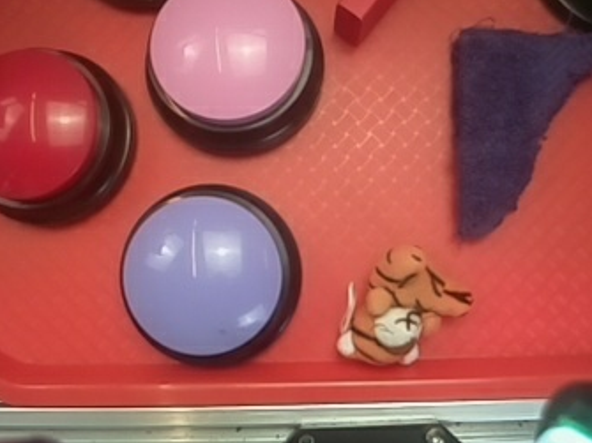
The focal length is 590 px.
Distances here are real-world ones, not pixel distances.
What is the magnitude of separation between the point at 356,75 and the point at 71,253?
0.168 metres

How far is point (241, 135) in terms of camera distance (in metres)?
0.283

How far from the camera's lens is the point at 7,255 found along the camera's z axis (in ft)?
0.958

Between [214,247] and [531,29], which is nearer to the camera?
[214,247]

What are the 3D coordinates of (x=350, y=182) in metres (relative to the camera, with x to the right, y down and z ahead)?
(0.027, -0.020, 0.293)

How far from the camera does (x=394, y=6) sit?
30.6 centimetres

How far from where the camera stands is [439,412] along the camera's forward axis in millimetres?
273

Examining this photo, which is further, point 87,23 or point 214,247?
point 87,23

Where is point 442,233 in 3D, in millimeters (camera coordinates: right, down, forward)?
(73, 6, 289)

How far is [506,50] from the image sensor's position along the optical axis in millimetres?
284

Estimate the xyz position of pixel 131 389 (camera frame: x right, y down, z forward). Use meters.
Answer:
(-0.078, 0.079, 0.273)

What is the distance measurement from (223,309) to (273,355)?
1.64 inches

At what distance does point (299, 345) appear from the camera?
0.282 m

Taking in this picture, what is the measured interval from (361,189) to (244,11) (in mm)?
100

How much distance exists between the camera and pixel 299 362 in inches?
11.07

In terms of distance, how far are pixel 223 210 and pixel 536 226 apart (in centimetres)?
15.6

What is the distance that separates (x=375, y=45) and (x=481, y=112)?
6.5 cm

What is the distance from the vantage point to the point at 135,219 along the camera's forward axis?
293 millimetres

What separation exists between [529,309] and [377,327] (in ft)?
0.276

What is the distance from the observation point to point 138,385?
27.6cm
